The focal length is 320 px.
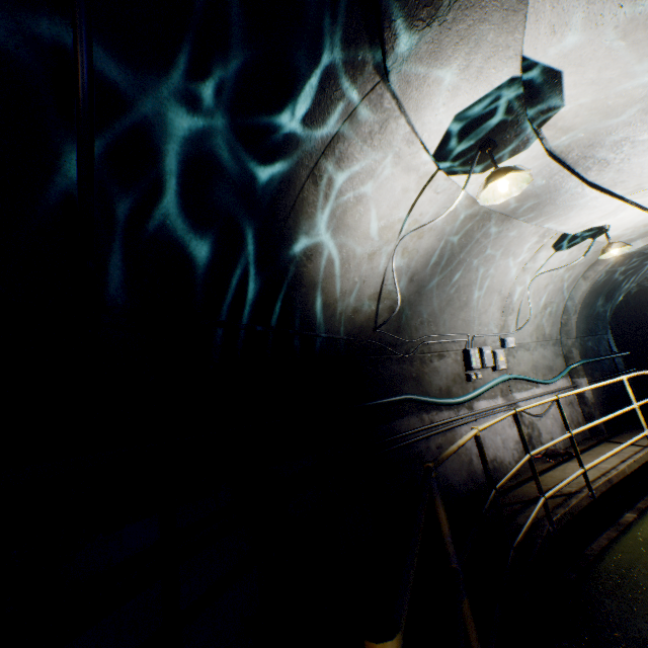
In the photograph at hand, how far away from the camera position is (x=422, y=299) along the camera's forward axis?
5.12m

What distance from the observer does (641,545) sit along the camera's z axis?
4.38 meters

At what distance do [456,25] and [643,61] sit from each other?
147cm

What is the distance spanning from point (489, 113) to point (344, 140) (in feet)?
4.12

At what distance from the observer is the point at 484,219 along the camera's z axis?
4617mm

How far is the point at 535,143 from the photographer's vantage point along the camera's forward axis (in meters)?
3.18

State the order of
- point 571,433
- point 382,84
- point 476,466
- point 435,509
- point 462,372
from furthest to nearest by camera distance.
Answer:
point 462,372, point 476,466, point 571,433, point 382,84, point 435,509

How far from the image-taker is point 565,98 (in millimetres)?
2740

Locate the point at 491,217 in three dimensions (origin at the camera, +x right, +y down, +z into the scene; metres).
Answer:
(2.39, -1.52, 4.62)

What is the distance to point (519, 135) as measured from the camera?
3033 millimetres

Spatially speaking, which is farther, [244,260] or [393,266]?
[393,266]

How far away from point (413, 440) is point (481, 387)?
2209mm

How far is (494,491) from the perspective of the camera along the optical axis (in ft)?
9.06

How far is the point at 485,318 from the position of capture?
246 inches

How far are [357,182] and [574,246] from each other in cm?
562

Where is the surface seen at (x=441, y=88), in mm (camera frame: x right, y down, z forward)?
(877, -1750, 2408)

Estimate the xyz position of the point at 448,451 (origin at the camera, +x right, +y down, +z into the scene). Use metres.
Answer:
(0.82, 0.84, 2.15)

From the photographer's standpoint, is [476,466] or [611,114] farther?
[476,466]

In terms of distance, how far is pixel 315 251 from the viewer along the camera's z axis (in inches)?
126

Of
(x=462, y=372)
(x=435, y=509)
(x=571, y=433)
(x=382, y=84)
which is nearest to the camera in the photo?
(x=435, y=509)

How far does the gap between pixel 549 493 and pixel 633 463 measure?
2.68m

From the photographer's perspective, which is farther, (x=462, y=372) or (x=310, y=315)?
(x=462, y=372)

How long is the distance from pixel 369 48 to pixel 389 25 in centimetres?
21
